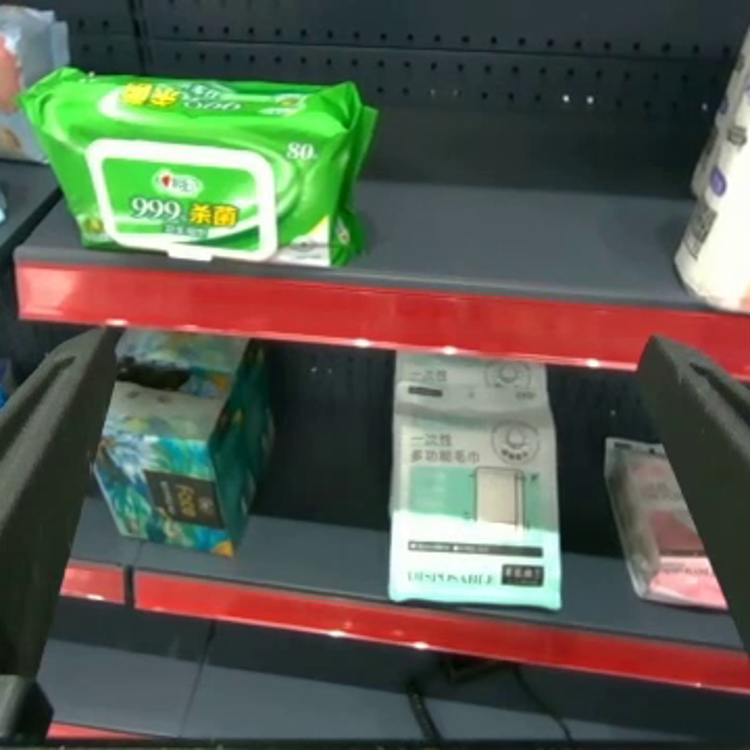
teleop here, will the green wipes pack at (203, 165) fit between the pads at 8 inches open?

Yes

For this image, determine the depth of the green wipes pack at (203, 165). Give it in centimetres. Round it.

39

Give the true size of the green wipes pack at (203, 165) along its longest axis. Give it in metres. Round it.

0.18

